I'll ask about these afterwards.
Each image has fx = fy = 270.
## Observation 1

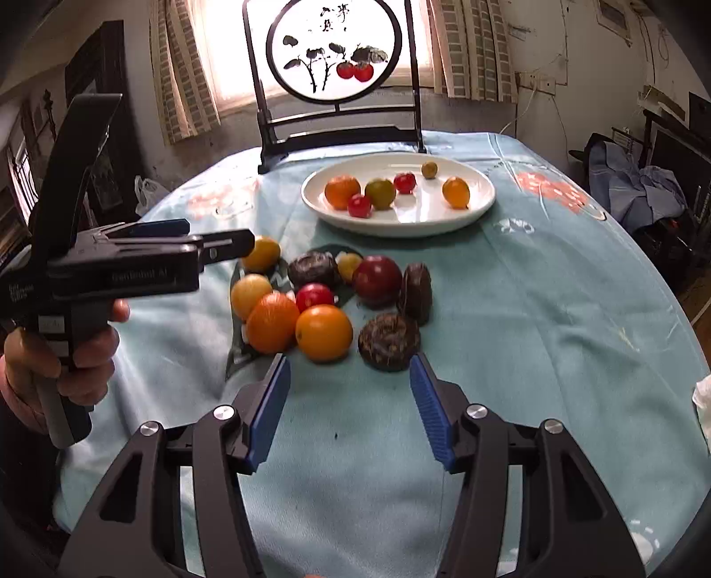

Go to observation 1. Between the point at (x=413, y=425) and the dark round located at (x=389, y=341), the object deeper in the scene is the dark round located at (x=389, y=341).
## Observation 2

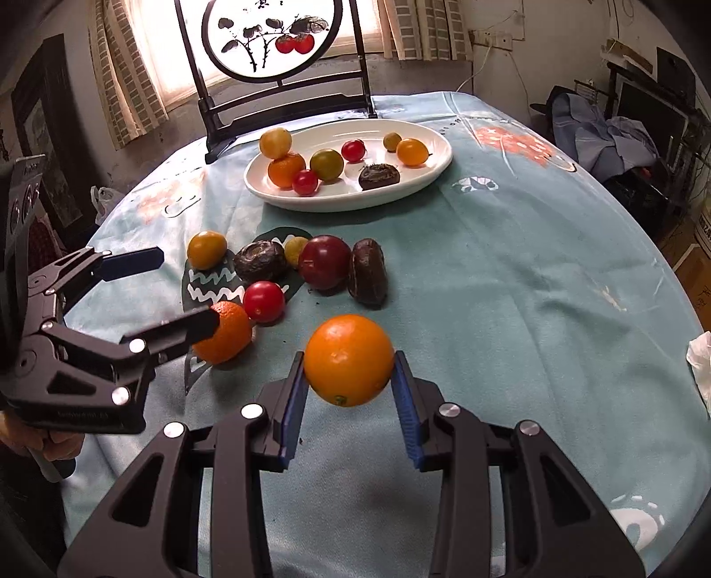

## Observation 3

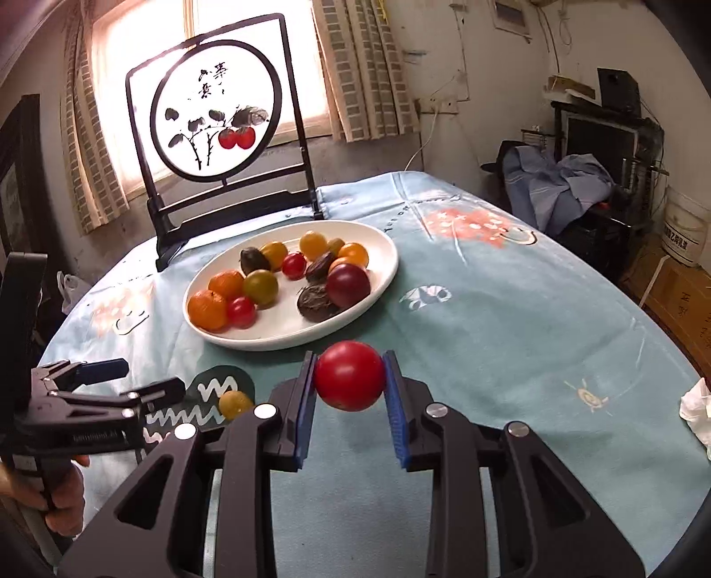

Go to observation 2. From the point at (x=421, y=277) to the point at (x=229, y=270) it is 17.4 cm.
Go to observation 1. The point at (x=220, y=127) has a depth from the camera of 109.0 cm.
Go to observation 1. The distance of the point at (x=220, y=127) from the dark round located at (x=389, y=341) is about 142.8 cm.
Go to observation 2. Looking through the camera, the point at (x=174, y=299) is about 22.9 cm away.
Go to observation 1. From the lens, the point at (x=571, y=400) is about 12.7 cm away.
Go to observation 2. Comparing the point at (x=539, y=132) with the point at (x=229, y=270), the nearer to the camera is the point at (x=229, y=270).
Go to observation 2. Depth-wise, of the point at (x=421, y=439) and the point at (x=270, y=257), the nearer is the point at (x=421, y=439).
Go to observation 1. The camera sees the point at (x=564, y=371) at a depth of 14.4 cm.
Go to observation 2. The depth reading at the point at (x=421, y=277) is 19.7 cm.
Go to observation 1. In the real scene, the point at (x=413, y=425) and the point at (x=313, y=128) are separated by 124.9 cm, point to point.
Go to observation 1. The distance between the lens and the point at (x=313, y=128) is 107.4 cm.
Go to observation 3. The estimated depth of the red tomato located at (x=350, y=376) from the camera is 10.2 cm.
